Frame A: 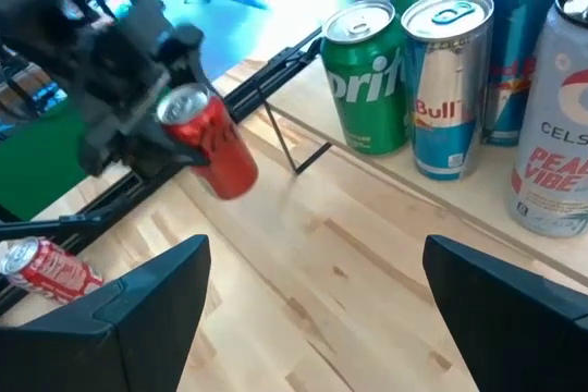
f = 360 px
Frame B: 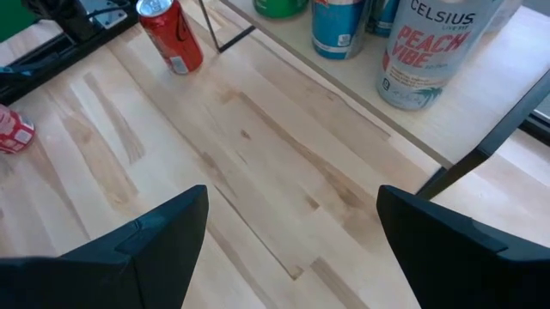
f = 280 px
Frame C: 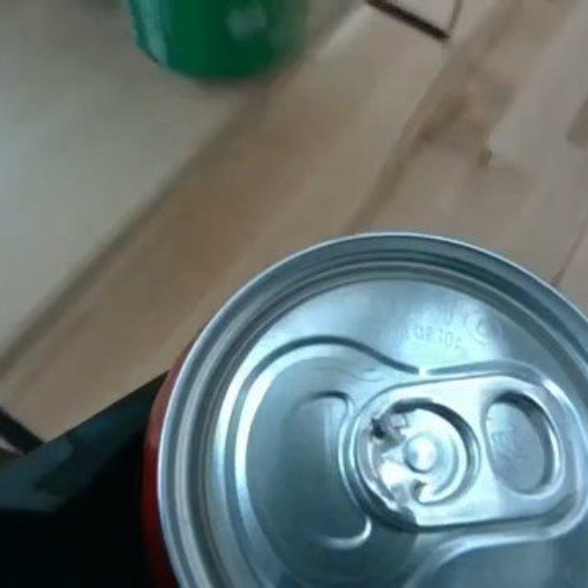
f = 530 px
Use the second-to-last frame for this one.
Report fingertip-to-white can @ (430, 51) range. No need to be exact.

15cm

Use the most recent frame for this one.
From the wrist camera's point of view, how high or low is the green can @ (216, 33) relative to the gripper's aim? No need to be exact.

up 8cm

